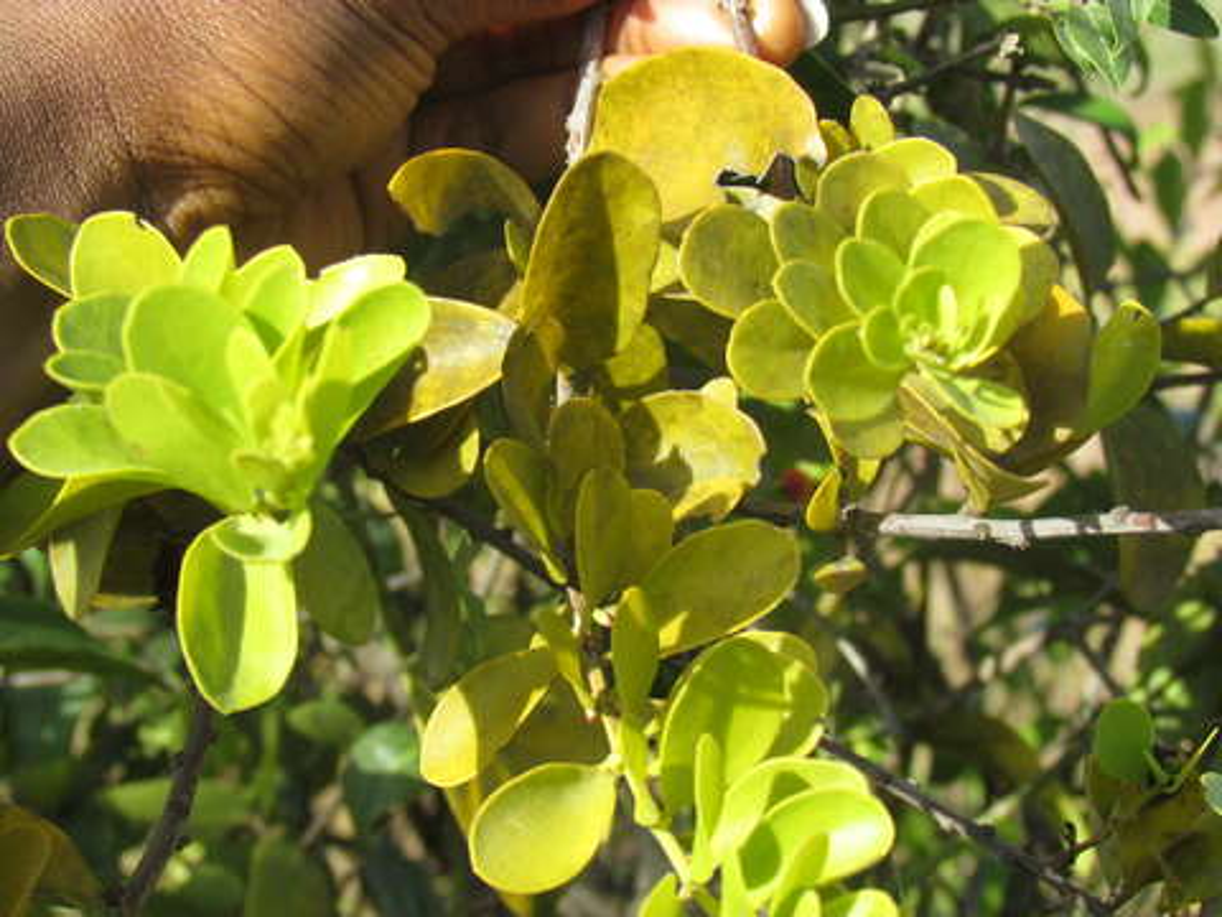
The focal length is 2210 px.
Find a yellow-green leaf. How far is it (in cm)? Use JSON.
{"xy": [543, 826], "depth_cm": 34.6}
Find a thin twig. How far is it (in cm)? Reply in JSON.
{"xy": [940, 70], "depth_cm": 49.0}
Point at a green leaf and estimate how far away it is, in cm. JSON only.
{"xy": [706, 113], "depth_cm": 38.4}
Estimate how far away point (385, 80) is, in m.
0.475
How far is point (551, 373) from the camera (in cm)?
38.0
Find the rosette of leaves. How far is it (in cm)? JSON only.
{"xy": [915, 312], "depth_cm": 34.7}
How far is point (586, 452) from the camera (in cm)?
36.3
